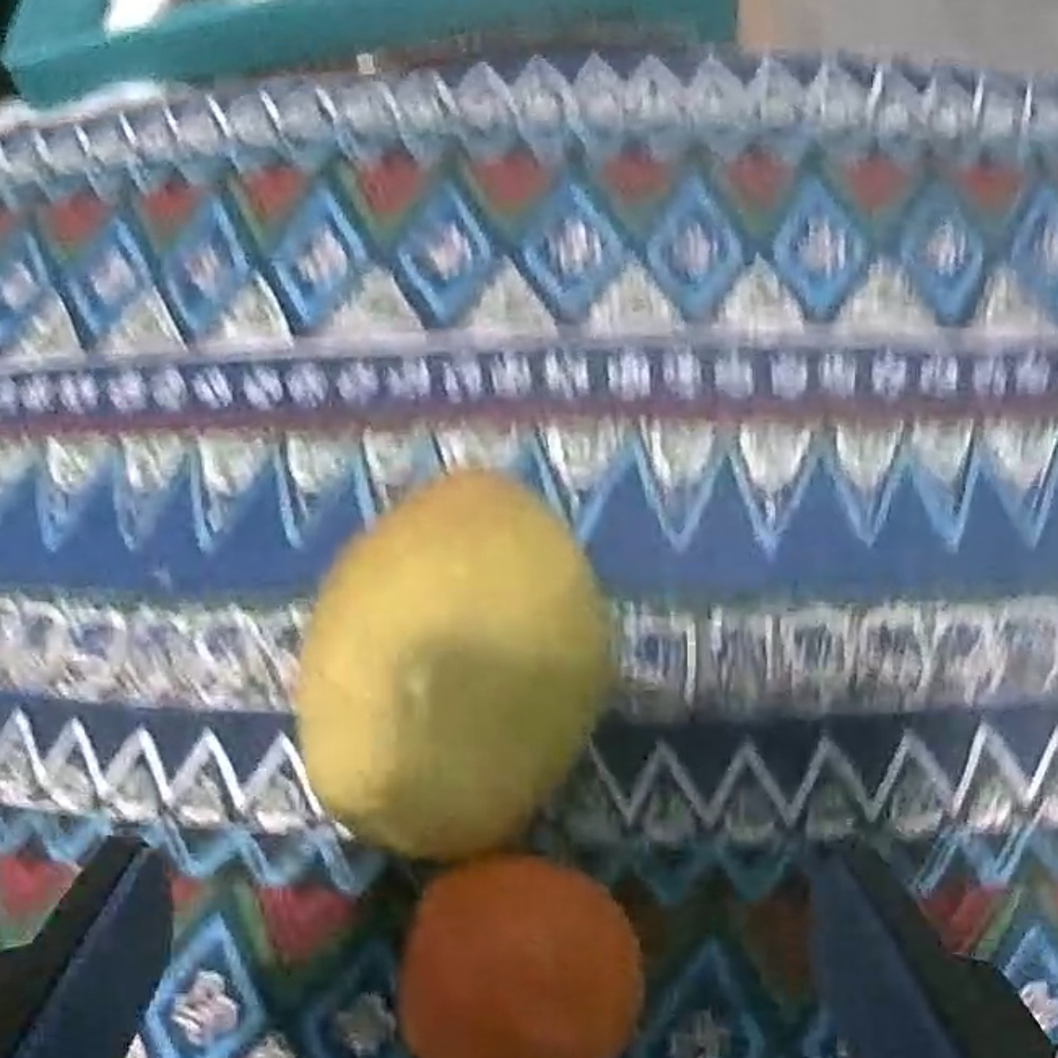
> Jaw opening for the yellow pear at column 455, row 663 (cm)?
5.9 centimeters
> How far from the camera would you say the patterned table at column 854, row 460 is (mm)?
242 millimeters
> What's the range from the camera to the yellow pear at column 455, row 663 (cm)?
17.7 centimeters
